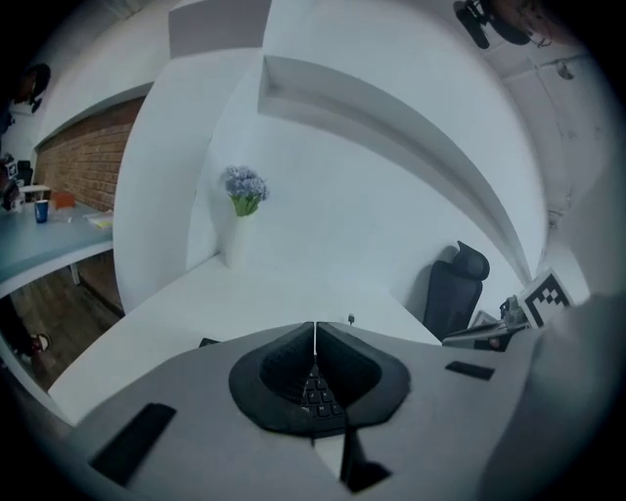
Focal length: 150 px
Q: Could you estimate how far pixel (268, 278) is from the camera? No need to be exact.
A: 18 inches.
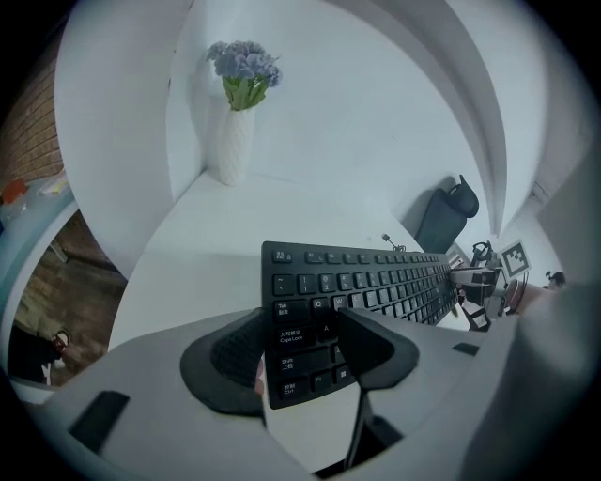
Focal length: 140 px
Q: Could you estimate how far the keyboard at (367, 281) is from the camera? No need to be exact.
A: 5 inches.
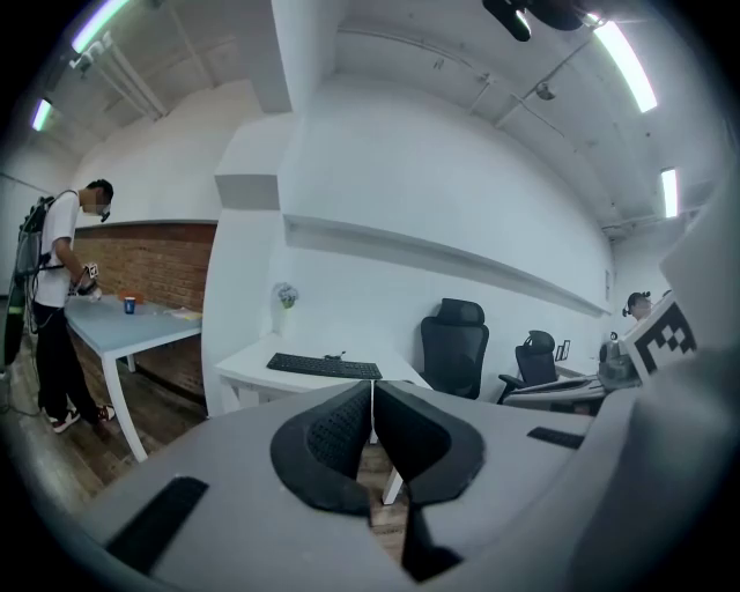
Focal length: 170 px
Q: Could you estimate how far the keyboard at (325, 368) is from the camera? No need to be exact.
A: 25 inches.
